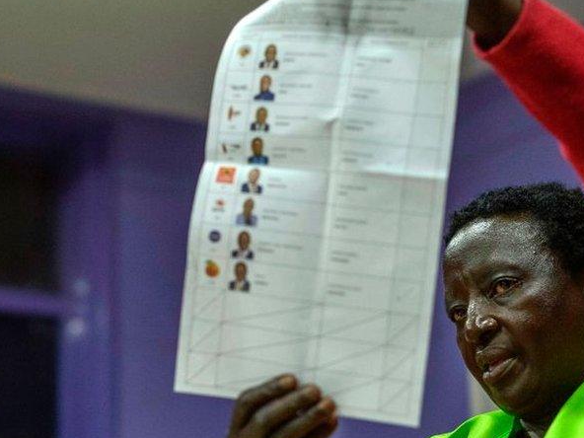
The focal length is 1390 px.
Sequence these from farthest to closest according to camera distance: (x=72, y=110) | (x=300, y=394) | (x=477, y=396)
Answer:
(x=72, y=110) → (x=477, y=396) → (x=300, y=394)

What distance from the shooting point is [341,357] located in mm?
1077

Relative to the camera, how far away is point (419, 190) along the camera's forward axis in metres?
1.08

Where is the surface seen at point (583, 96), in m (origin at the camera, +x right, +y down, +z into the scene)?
(0.23, -0.10, 1.10)

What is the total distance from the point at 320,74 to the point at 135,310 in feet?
9.73

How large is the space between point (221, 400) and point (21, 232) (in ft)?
2.63

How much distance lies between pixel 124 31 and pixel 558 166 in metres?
1.23

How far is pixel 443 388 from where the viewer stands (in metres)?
3.81

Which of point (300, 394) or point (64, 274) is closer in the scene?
point (300, 394)

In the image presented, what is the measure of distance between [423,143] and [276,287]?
161 millimetres

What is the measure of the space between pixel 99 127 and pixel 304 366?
3246 mm

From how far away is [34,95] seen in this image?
4127mm

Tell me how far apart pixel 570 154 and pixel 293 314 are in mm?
265

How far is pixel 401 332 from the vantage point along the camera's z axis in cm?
106

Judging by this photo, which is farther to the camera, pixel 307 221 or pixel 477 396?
pixel 477 396

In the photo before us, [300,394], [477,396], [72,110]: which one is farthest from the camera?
[72,110]

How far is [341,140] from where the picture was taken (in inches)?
43.8

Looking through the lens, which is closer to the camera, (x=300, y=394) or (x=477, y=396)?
(x=300, y=394)

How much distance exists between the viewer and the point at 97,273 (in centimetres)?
412

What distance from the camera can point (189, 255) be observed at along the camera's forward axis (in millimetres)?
1107

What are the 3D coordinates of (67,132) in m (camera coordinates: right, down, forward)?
(-0.68, -0.26, 4.28)

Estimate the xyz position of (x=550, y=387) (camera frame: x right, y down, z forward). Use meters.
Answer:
(0.27, 0.18, 1.45)

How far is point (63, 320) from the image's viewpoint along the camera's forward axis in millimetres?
4122
